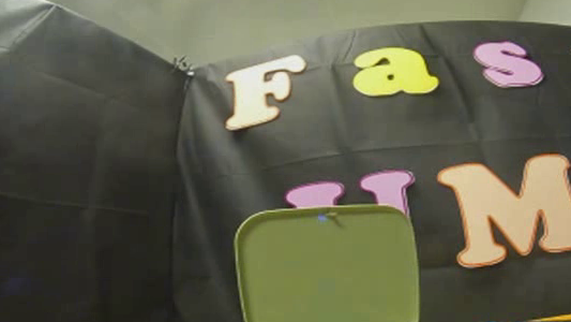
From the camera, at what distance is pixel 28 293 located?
0.502 m

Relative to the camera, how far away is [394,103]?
908mm

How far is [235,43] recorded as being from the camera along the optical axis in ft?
5.744

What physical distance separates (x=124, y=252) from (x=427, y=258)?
762 mm

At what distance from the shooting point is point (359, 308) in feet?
1.087

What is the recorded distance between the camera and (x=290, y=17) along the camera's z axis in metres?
1.651

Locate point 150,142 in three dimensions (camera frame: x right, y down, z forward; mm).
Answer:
(-427, -85, 1025)

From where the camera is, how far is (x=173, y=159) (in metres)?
1.097

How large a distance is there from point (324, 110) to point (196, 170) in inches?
17.79

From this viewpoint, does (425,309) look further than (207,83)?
No

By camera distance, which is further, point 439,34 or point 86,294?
point 439,34

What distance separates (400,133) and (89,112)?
832mm

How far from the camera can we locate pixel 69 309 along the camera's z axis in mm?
567

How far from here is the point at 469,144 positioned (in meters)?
0.767

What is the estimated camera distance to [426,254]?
714 mm

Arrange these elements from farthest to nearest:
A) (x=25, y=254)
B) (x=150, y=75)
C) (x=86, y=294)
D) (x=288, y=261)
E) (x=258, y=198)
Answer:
(x=150, y=75), (x=258, y=198), (x=86, y=294), (x=25, y=254), (x=288, y=261)

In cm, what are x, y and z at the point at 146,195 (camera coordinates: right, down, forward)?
(-40.8, 9.9, 93.0)

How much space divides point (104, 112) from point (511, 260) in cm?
114.9

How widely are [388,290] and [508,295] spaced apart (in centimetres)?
52.5

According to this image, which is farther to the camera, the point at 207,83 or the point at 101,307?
the point at 207,83

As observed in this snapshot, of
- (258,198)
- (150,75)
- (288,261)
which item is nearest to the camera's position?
(288,261)

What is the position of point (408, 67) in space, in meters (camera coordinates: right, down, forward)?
(0.363, -0.344, 0.960)

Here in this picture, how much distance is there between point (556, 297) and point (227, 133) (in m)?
1.085
